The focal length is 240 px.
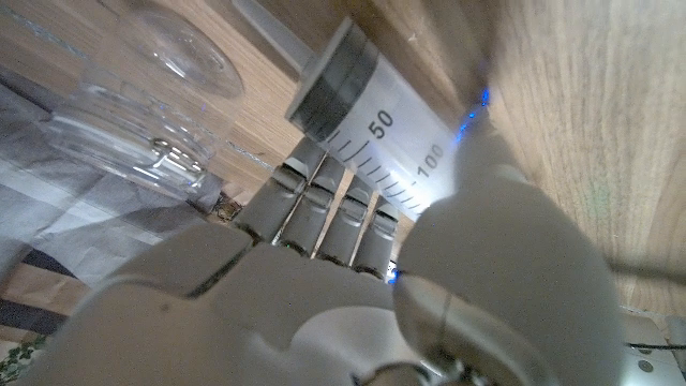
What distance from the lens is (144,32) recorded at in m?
0.160

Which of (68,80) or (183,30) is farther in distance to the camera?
(68,80)

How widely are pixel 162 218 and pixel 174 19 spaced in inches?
17.49

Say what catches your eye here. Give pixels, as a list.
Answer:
- syringe (370,116)

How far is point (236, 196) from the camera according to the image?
1.846ft

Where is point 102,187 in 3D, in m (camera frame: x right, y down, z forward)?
(-0.435, -0.024, 0.426)

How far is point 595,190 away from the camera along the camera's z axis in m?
0.153

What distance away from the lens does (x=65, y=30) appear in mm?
199

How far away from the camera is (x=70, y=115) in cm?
12.0

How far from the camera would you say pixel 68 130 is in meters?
0.122

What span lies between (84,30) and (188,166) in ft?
0.542

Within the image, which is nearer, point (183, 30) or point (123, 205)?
point (183, 30)

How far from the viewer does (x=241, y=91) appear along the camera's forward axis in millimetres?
187

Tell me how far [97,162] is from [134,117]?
0.045m

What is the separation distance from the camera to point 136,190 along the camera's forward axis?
45.8 centimetres

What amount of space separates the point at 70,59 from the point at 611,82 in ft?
1.402

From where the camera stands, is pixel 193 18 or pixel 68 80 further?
pixel 68 80

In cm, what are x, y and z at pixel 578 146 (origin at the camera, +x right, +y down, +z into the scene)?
(12.3, -2.7, 12.8)
